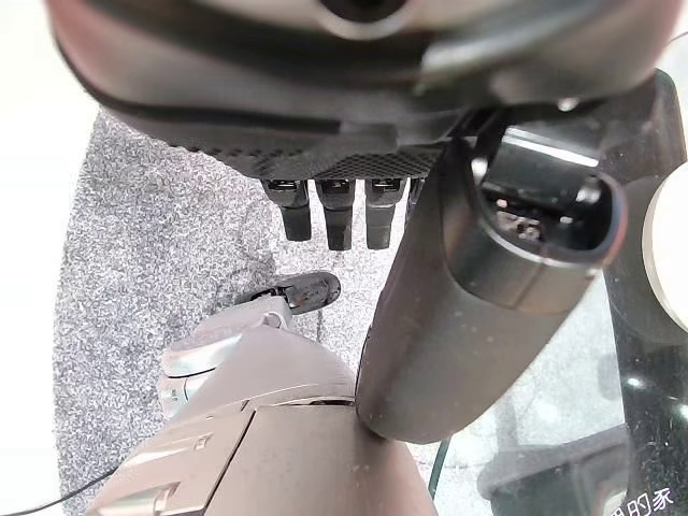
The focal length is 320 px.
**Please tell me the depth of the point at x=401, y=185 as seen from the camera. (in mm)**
~139 mm

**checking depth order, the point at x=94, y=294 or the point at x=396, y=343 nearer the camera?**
the point at x=396, y=343

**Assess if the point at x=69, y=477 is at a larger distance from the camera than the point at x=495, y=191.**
yes

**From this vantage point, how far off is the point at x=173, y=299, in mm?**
~538 mm

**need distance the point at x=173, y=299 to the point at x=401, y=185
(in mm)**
~519 mm

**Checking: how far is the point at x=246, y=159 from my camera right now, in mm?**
~85 mm

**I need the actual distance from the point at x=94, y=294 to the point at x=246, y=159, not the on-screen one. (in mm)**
~582 mm

